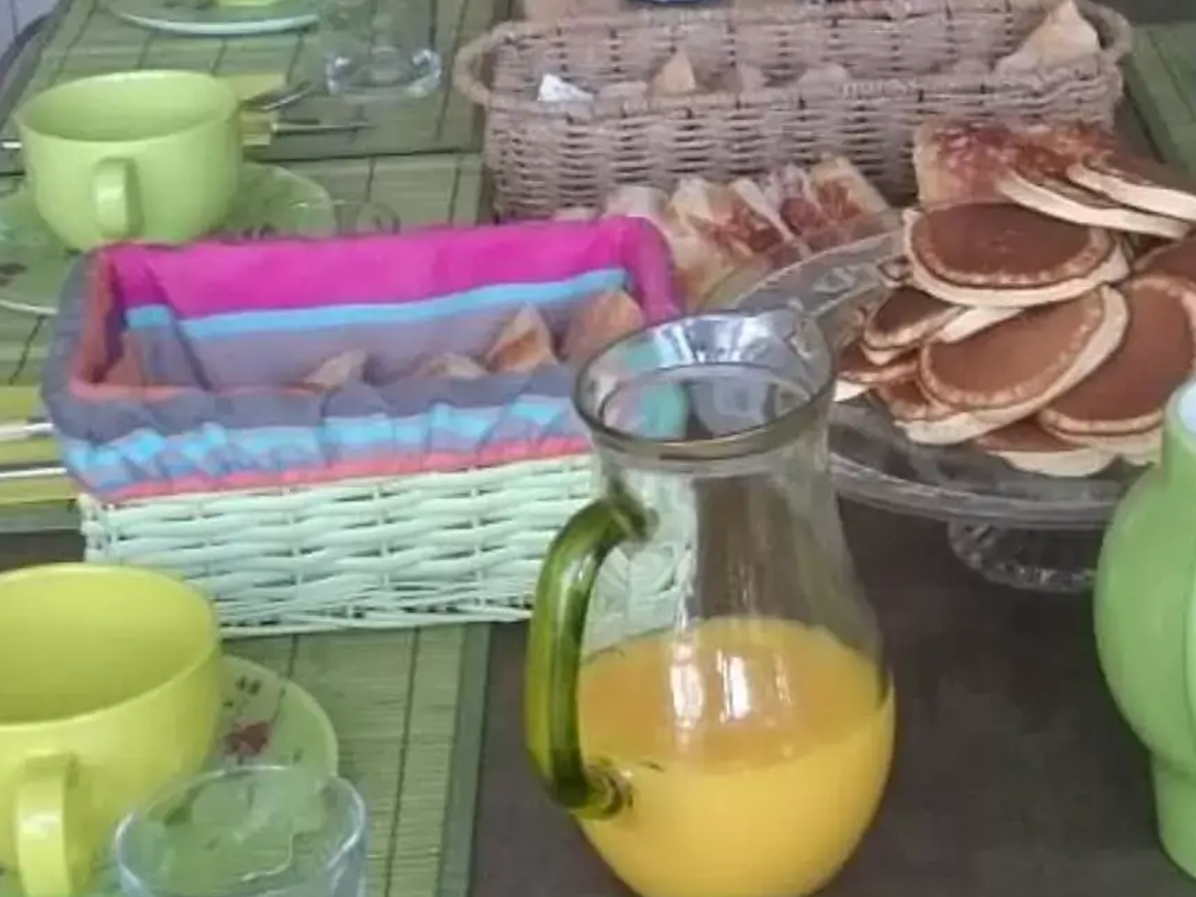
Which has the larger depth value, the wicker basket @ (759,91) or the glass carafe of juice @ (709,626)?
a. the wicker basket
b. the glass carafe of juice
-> a
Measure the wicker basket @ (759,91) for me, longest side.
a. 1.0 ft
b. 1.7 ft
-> a
